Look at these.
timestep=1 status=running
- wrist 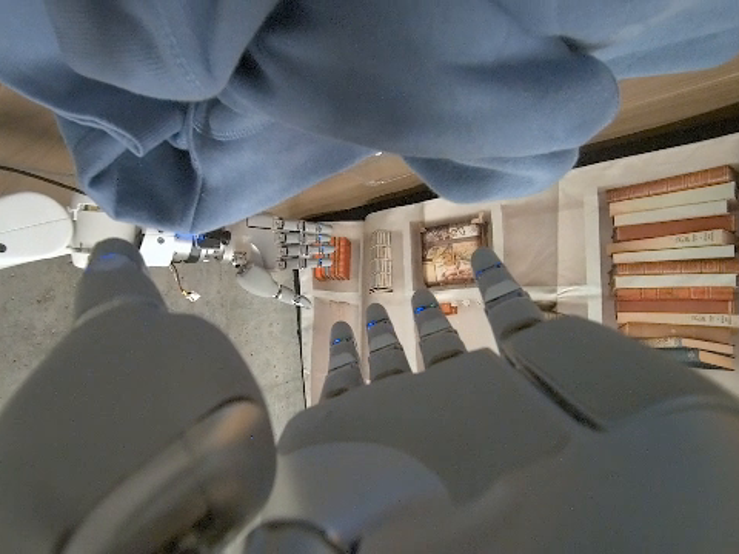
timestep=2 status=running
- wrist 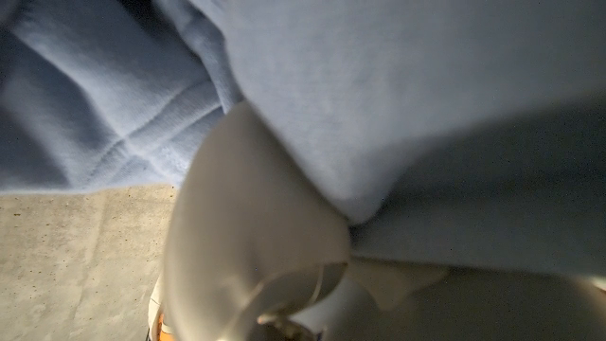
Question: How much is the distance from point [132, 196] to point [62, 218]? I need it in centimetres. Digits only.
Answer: 17.7

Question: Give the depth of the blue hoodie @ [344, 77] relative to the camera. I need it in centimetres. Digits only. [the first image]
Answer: 12.9

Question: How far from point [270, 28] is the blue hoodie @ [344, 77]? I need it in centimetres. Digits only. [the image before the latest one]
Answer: 3.1

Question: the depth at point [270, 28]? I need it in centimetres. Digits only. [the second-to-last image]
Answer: 12.4

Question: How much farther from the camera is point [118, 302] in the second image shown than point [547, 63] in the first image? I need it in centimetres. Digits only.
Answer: 71.3

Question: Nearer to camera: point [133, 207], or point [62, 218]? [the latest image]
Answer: point [62, 218]

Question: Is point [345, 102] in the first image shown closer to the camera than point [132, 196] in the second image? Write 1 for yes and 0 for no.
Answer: 1

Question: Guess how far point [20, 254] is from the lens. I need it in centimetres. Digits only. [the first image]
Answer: 30.8

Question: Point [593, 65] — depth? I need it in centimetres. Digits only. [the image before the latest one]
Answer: 16.8

